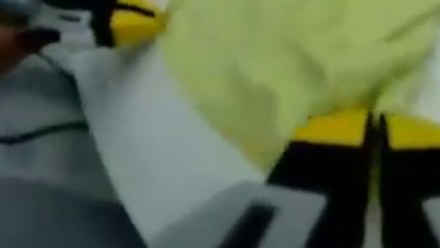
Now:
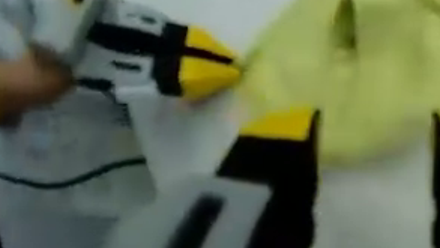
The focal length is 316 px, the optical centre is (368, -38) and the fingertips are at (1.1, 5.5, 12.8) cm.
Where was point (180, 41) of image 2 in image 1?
out of view
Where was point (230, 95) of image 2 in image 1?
[154, 44]
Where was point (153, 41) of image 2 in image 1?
[92, 0]
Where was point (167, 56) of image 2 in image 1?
[102, 11]
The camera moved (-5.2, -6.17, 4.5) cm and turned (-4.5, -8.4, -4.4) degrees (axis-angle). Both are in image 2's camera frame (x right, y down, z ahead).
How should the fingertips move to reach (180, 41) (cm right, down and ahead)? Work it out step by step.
In image 1: out of view, so can't triangulate
Depth ~ 19.6 cm
Right of the camera ~ -13.7 cm
Down from the camera ~ 5.7 cm
Offset = (right, down, depth) - fingertips = (-13.7, 5.7, 19.6) - (1.1, 5.5, 12.8) = (-14.8, 0.2, 6.8) cm
Between the fingers? no
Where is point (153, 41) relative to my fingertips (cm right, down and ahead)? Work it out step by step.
In image 1: (92, 0)
Lens distortion: too large to triangulate
Depth ~ 18.8 cm
Right of the camera ~ -15.8 cm
Down from the camera ~ 5.8 cm
Offset = (right, down, depth) - fingertips = (-15.8, 5.8, 18.8) - (1.1, 5.5, 12.8) = (-16.9, 0.3, 6.0) cm
Between the fingers? no
